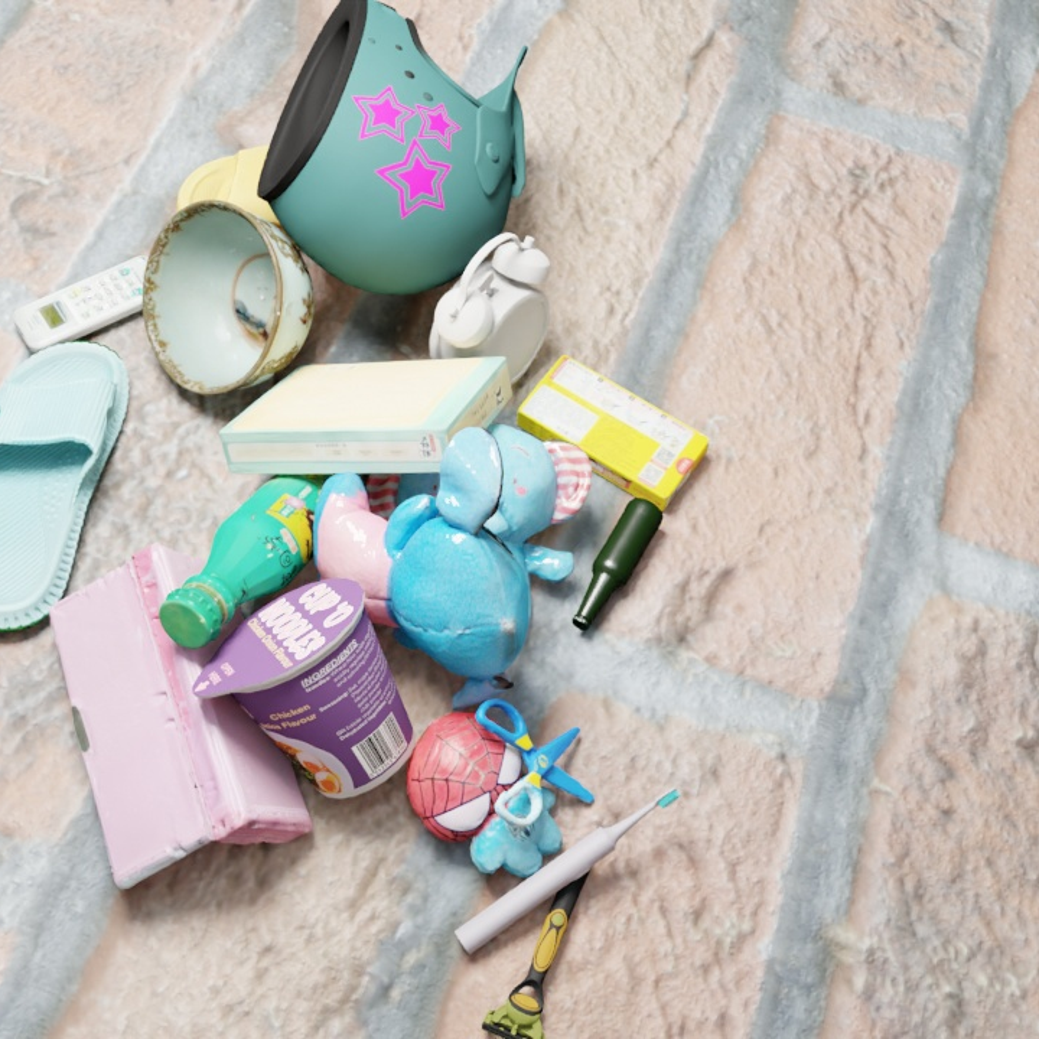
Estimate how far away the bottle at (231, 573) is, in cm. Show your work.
Opposite edges: (167, 633), (323, 477)
True span across the line of sight ≈ 16.7 cm
Apparent span = √((323 - 167)² + (633 - 477)²) = 221 px
Focal length ≈ 1320 px
Depth = focal length · true span / apparent span = 1320 · 16.7 / 221 = 99.7 cm
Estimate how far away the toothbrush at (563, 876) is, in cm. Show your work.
Opposite edges: (460, 944), (679, 790)
True span across the line of sight ≈ 19.1 cm
Apparent span = √((679 - 460)² + (944 - 790)²) = 268 px
Depth = focal length · true span / apparent span = 1320 · 19.1 / 268 = 94.1 cm
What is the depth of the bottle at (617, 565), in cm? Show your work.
Opposite edges: (651, 502), (577, 627)
True span across the line of sight ≈ 11.8 cm
Apparent span = √((651 - 577)² + (627 - 502)²) = 145 px
Depth = focal length · true span / apparent span = 1320 · 11.8 / 145 = 107.4 cm
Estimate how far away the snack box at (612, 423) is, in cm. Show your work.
Opposite edges: (535, 384), (687, 477)
True span across the line of sight ≈ 15.4 cm
Apparent span = √((687 - 535)² + (477 - 384)²) = 178 px
Depth = focal length · true span / apparent span = 1320 · 15.4 / 178 = 114.2 cm
